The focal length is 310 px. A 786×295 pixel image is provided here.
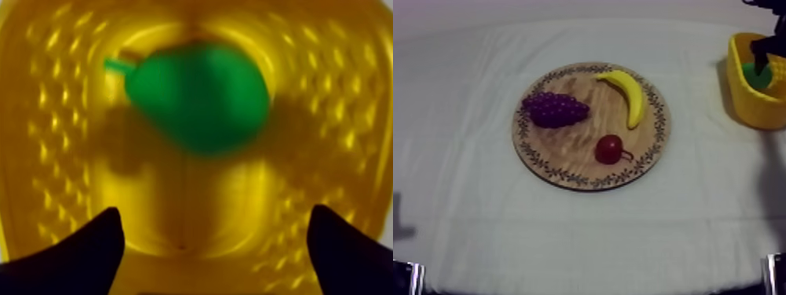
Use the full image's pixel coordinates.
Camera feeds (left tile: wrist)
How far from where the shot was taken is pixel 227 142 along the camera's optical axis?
0.20m

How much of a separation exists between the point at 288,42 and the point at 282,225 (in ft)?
0.41

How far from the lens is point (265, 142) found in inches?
8.17

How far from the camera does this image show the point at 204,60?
0.615 feet

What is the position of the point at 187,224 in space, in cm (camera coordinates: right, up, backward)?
(-0.8, -5.8, -22.3)

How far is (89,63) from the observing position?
0.551 ft

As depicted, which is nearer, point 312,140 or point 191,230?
point 312,140

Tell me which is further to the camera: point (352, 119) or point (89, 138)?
point (89, 138)

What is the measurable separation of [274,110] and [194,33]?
73 millimetres

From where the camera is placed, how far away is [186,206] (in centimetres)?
21.9

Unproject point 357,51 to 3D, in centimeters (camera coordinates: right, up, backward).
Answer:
(8.0, 4.9, -13.2)

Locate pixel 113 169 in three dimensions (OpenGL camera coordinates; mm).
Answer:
(-57, -15, -204)

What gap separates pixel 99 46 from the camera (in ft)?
0.55

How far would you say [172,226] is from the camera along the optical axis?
223 mm

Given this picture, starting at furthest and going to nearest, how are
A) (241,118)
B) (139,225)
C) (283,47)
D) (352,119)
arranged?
(139,225) → (241,118) → (283,47) → (352,119)

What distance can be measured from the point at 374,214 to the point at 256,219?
10.1 centimetres

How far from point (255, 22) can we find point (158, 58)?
6.4 centimetres

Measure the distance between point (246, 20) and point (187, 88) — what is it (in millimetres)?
56

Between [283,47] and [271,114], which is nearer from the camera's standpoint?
[283,47]

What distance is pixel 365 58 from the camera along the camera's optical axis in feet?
0.43

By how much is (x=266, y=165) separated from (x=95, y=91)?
0.13m

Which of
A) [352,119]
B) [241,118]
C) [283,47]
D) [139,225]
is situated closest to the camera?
[352,119]

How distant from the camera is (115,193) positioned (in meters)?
0.21
